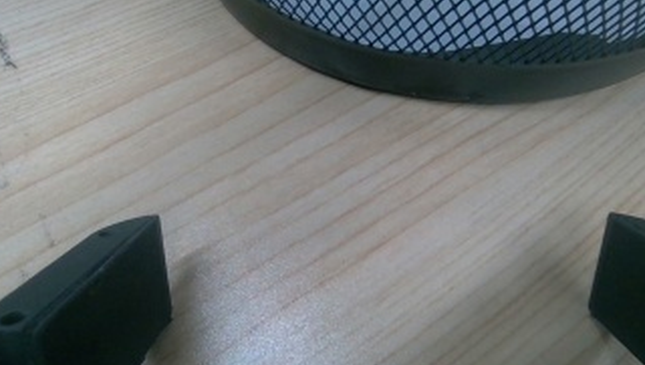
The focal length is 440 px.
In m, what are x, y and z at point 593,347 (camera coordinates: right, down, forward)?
(0.066, 0.040, 0.102)

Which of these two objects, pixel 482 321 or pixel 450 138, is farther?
pixel 450 138

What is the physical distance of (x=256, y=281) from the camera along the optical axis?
0.365 feet

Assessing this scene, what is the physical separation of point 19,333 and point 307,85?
0.357ft

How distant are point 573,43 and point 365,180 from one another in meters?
0.072

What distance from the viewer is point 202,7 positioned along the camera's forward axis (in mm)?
162

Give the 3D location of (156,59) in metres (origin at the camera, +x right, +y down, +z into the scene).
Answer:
(-0.055, -0.041, 0.149)

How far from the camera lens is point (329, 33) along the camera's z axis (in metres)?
0.133

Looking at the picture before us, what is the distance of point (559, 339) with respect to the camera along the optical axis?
0.338 ft

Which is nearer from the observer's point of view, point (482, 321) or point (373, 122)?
point (482, 321)

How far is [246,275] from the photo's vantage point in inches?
4.41

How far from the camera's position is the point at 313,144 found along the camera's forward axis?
132 mm

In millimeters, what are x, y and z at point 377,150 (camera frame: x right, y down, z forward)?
(17, -10, 131)

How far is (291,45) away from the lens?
0.141m

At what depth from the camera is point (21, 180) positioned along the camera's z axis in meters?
0.126

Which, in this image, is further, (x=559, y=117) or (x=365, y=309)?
(x=559, y=117)

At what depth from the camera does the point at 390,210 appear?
12.1 centimetres

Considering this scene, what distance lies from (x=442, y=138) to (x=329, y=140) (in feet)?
0.113

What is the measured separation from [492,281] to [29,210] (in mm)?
127

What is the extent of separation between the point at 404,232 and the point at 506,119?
5.2 centimetres

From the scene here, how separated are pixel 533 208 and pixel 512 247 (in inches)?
0.55
